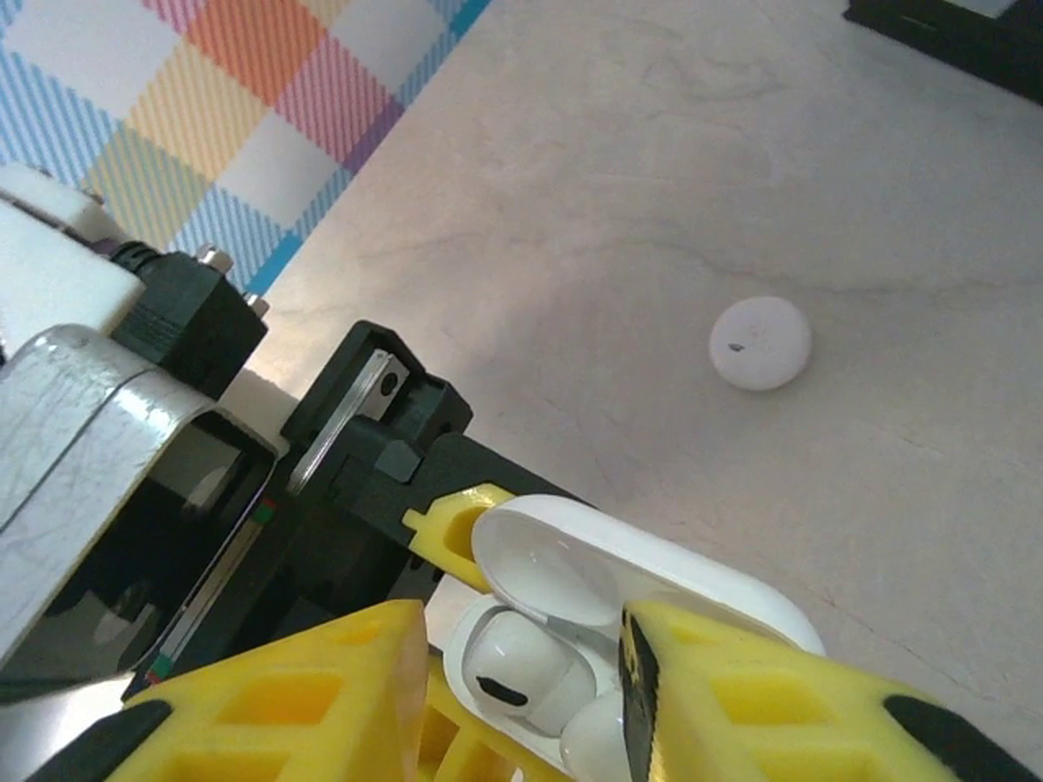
Operator: What's the biggest dimension of the small white glossy plastic earbud at x=523, y=675? In m, please. Tell me briefly.
Robot: Best guess, 0.020 m.
Operator: Say the depth of the charging case at x=563, y=562. In m, please. Answer in a sentence.
Robot: The depth is 0.107 m.
Operator: Is the small white disc at x=761, y=334 more than 0.02 m wide, edge to edge?
Robot: yes
Operator: What distance separates the small white disc at x=761, y=334 from the camera? In m, please. Tell me briefly.
Robot: Roughly 0.319 m from the viewpoint.
Operator: Grasp planning: width of the small white glossy plastic earbud at x=523, y=675? In m, please. Tell me briefly.
Robot: roughly 0.014 m
